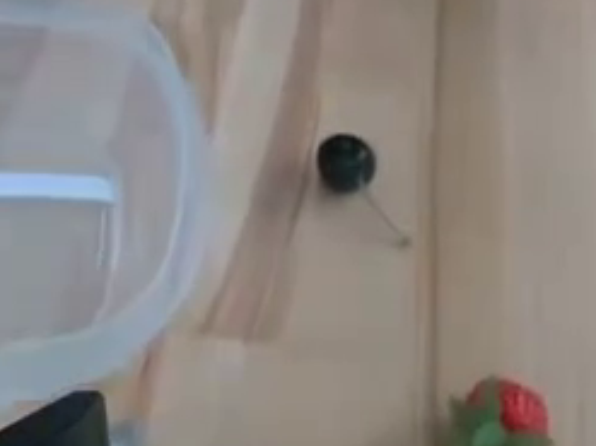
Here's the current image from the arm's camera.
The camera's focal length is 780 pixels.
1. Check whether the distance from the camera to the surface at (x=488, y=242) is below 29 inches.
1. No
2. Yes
2. Yes
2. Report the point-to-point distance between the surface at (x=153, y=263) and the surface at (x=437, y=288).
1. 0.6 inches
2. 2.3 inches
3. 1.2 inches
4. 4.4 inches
4. 4.4 inches
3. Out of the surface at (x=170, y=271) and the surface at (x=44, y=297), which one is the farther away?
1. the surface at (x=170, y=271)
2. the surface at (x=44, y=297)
2. the surface at (x=44, y=297)
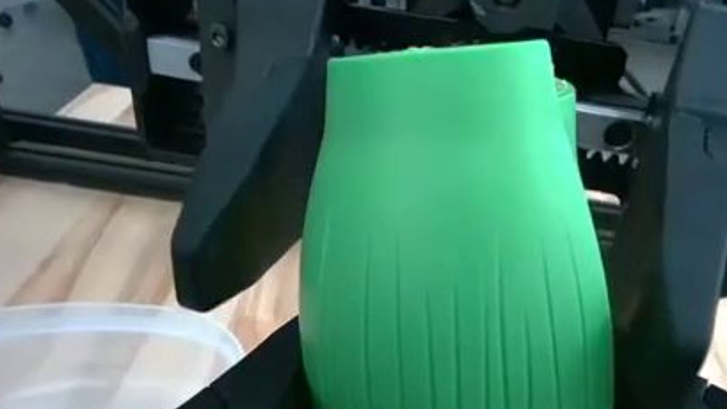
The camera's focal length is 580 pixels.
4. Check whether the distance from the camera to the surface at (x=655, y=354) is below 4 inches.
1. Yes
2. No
1. Yes
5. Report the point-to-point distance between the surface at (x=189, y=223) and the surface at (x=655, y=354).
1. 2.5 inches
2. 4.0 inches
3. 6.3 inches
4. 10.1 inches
1. 2.5 inches
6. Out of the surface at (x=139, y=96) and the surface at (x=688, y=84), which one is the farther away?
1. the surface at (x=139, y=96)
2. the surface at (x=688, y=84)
1. the surface at (x=139, y=96)
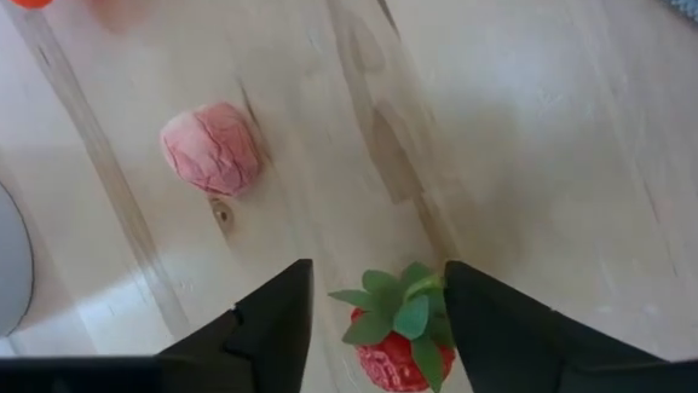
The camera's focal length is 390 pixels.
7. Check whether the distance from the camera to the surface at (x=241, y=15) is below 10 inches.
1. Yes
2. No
1. Yes
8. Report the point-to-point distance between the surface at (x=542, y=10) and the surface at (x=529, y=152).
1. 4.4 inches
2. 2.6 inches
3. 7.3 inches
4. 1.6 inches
4. 1.6 inches
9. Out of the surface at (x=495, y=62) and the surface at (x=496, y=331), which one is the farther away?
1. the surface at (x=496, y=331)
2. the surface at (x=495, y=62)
2. the surface at (x=495, y=62)
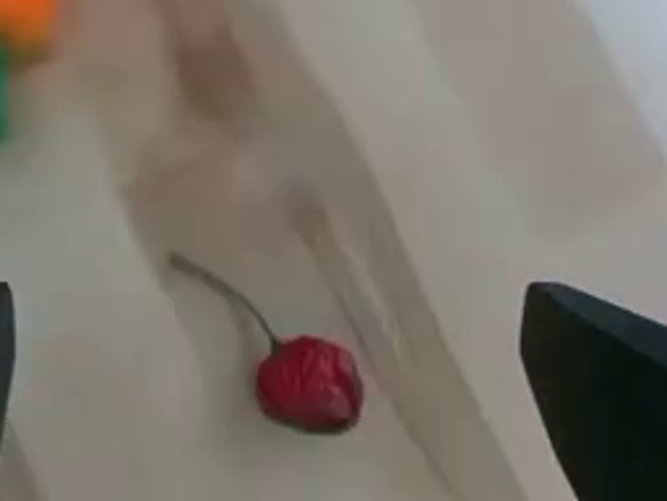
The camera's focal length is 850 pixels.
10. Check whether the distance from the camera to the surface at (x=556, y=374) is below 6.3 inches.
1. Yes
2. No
1. Yes
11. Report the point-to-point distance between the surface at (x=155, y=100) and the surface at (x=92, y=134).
0.7 inches.
